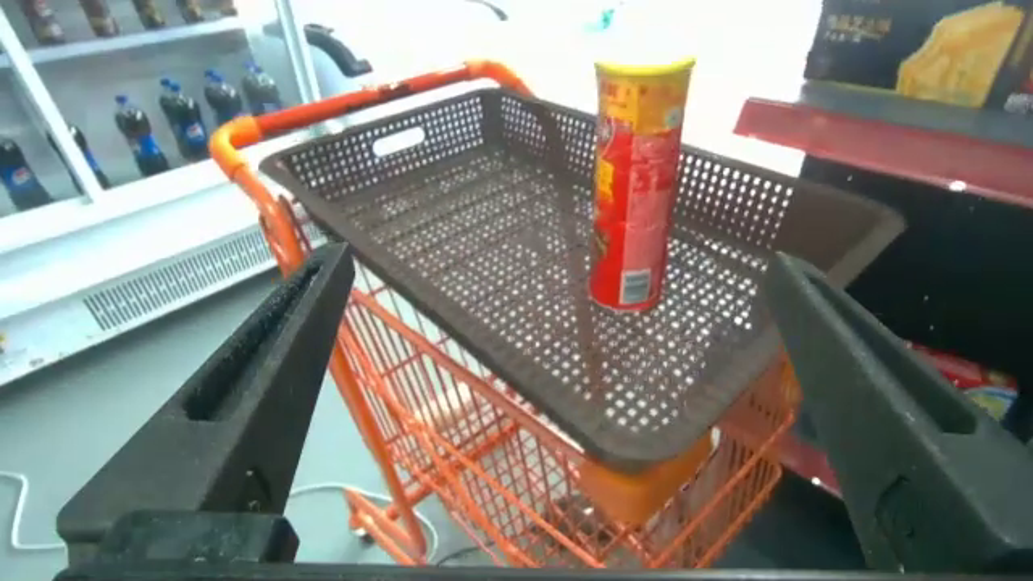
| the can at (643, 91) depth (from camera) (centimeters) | 34.8 |
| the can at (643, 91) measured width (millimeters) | 61 |
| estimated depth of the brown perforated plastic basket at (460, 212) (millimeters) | 599 |
